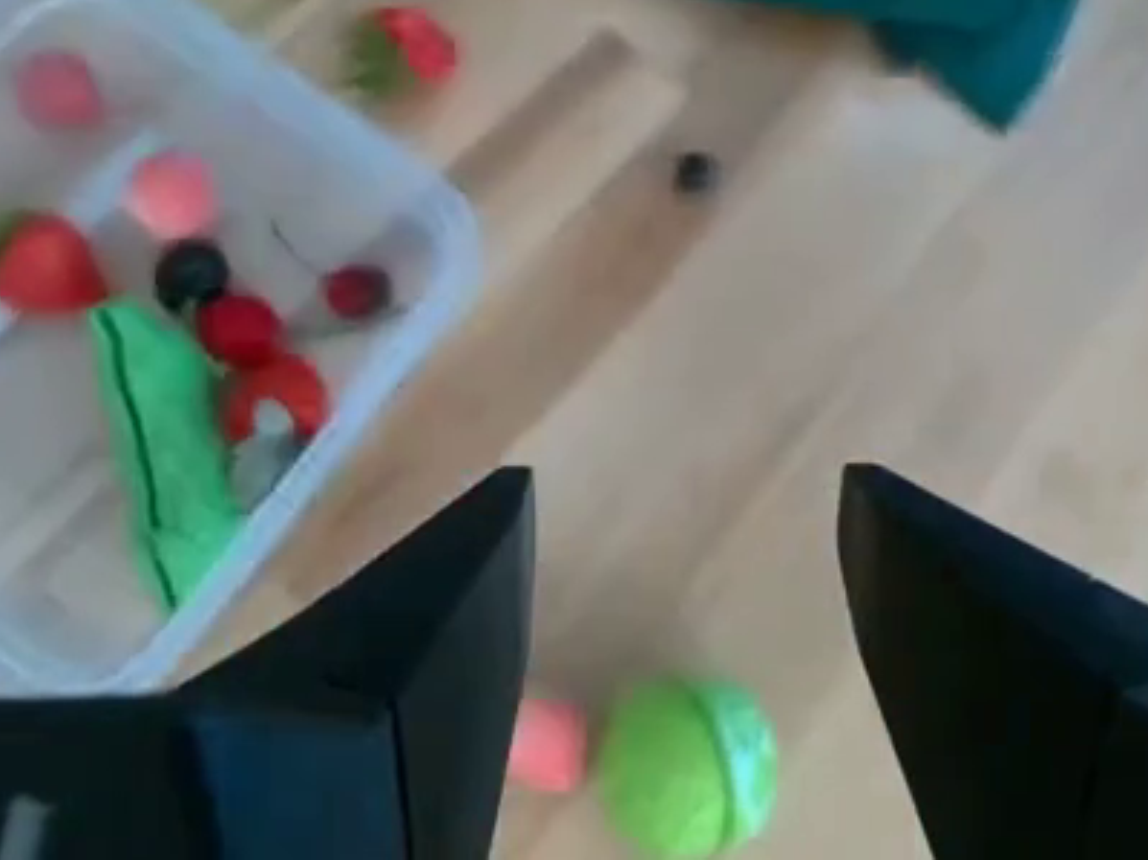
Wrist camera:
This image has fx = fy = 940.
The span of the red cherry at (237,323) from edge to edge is 26 mm.
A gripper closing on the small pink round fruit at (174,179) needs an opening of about 28 mm.
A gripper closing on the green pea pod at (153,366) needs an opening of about 31 mm.
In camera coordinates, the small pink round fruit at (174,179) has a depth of 321 mm.
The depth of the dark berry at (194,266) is 299 mm.
